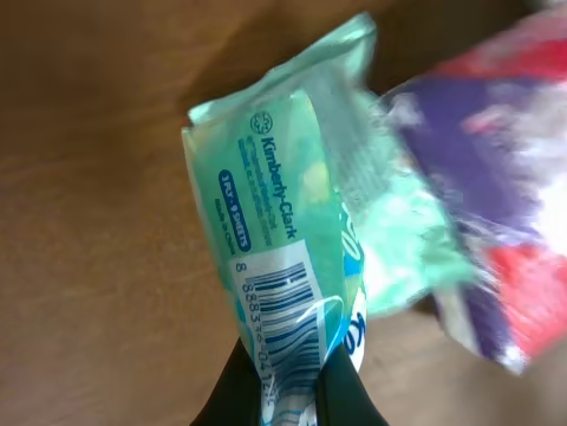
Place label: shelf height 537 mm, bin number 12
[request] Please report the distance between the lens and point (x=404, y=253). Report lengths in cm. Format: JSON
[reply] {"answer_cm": 16.1}
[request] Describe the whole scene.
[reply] A dark gripper reaches in from the bottom edge toward a green plastic-wrapped pack with a barcode. Another green wrapped item lies behind it, and a blurry purple, red and white package sits to the right. They are all on a brown surface.
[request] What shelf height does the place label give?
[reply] The label gives a shelf height of 537 mm.
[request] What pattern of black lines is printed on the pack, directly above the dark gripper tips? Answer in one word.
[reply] Barcode
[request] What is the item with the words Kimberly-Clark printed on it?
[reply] It is a small green plastic-wrapped pack of 4-ply tissues, with 9 sheets.
